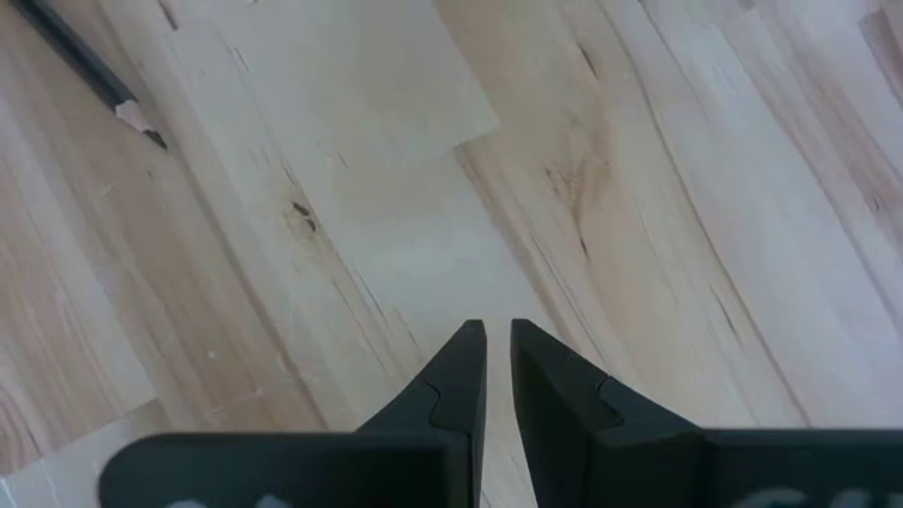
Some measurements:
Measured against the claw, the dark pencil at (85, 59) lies left.
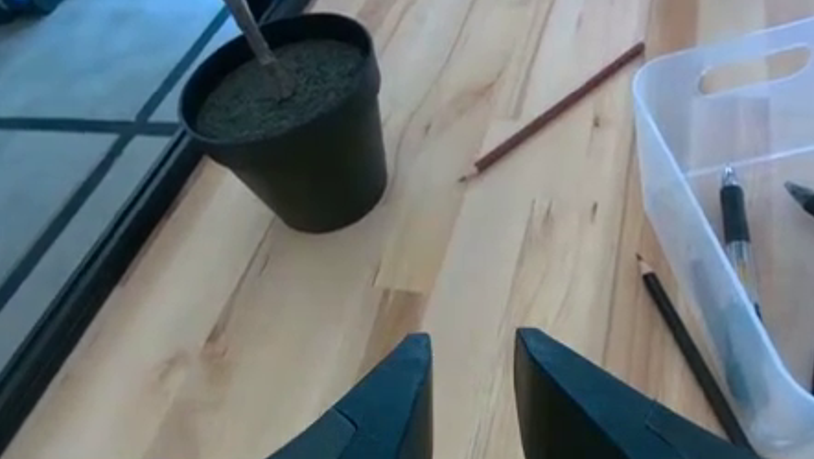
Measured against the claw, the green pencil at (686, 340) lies right.
